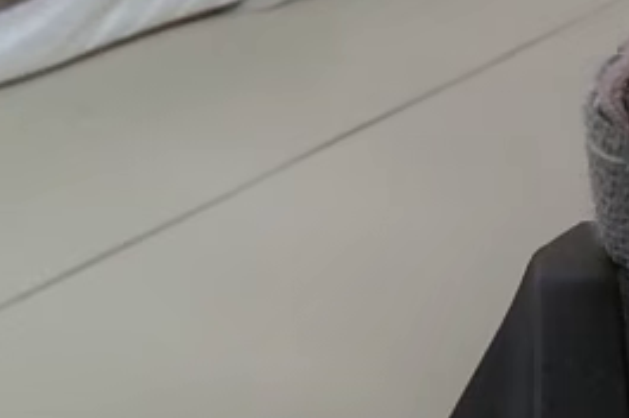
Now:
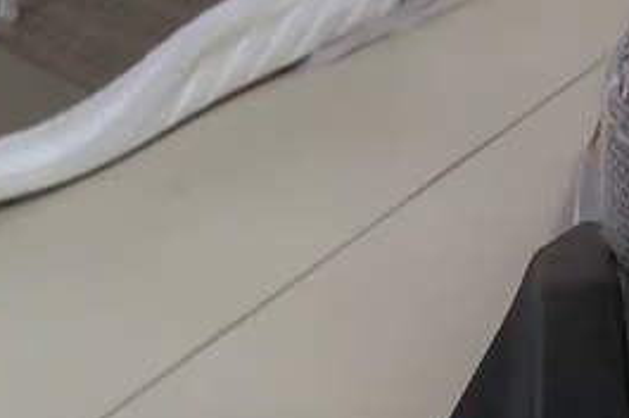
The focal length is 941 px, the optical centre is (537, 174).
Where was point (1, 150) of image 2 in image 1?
out of view
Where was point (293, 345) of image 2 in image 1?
[170, 277]
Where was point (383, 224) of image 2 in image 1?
[284, 172]
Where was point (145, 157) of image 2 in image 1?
[61, 77]
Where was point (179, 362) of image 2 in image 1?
[53, 280]
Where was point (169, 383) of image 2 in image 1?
[39, 299]
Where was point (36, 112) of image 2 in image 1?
out of view
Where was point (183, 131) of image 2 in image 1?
[104, 57]
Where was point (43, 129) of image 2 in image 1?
out of view
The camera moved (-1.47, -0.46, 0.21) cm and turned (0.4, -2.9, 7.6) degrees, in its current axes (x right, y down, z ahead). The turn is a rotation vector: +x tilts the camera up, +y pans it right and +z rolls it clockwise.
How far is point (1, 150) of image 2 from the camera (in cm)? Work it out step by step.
Match in image 1: out of view, so can't triangulate
Estimated depth ≈ 34.3 cm
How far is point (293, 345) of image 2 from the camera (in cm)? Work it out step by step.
Match in image 1: (170, 277)
Lens distortion: small
Without the rotation = (170, 277) rotated by (-0.4, 2.9, -7.6) degrees = (240, 325)
Disparity in x = 240 - 293 = -53 px
Pixels from centre = 240 - 537 = -297 px
Depth = (focal length · move right - pixels from centre · move ahead) / disparity = (941 · (-1.47) - (-297) · 0.21) / (-53) = (-1383.27 - (-62.37)) / (-53) = -1320.9 / (-53) = 24.9 cm
